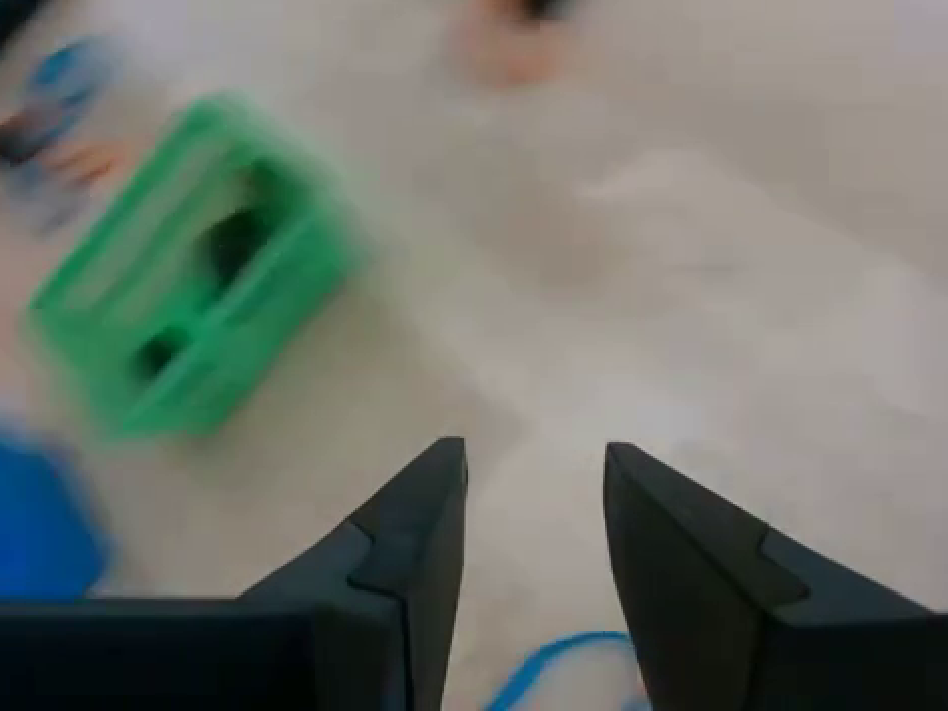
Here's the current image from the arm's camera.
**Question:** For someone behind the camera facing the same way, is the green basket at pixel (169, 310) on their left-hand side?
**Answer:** yes

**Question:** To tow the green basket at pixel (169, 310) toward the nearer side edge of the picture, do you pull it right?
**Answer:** no

